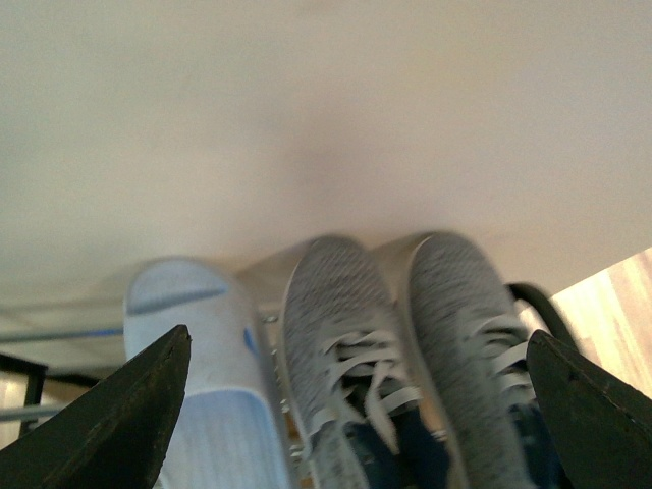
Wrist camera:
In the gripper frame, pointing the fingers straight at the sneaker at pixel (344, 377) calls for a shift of 0.003 metres to the right and 0.115 metres down.
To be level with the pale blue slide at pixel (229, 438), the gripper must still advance 0.097 metres.
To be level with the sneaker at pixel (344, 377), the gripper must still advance 0.093 metres.
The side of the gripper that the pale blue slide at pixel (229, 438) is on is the left.
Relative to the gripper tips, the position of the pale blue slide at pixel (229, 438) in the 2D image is lower.
